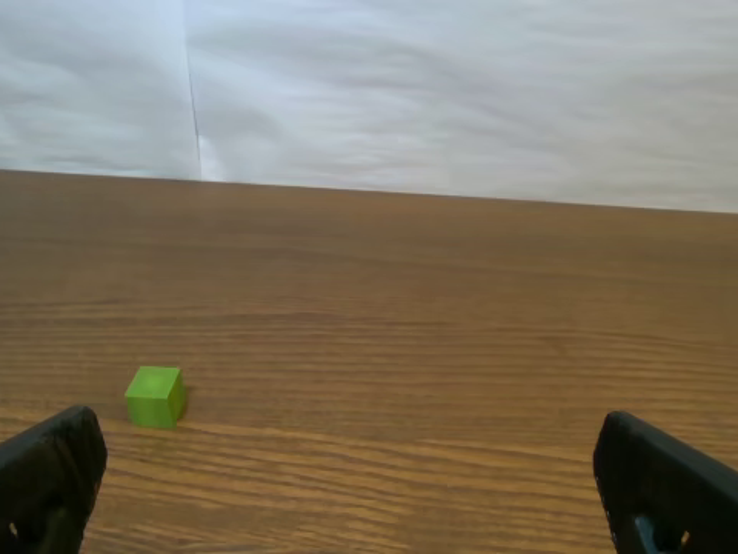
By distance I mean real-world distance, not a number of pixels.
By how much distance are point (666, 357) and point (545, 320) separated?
93 millimetres

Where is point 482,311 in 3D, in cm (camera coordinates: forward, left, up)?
(43.8, -9.7, -3.0)

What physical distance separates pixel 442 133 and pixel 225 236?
0.29m

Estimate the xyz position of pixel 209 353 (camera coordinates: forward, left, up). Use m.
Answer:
(0.371, 0.119, -0.057)

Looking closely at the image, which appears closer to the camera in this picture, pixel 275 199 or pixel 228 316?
pixel 228 316

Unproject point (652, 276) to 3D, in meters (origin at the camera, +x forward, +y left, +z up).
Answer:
(0.507, -0.279, 0.001)

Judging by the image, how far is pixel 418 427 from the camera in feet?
1.06

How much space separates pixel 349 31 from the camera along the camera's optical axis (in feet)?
1.81

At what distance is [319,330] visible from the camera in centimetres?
40.4

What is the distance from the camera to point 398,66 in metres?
0.57

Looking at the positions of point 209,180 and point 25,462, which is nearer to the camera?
point 25,462

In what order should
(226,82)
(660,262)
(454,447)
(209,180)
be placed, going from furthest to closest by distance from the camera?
(209,180)
(226,82)
(660,262)
(454,447)

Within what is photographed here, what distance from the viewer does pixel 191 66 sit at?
0.57m

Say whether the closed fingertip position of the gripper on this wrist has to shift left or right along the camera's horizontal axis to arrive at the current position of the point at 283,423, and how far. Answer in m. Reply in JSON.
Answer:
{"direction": "left", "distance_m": 0.050}

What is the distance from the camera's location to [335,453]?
30.1cm

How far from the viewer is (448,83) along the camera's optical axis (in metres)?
0.58

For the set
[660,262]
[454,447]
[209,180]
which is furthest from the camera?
[209,180]

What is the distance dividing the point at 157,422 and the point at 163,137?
1.418 ft

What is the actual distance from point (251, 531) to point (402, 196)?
466 mm

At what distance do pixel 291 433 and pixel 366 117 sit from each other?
413 millimetres

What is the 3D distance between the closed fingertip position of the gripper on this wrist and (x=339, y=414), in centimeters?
23.6

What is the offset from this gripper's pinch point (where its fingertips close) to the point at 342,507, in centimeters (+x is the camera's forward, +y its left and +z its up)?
(17.2, 1.1, -9.3)

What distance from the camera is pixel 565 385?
365 millimetres

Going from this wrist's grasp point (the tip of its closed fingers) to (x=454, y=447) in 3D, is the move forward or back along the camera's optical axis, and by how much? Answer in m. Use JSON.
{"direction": "forward", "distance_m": 0.213}

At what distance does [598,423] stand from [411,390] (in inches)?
4.88

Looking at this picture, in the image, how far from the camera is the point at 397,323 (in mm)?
416
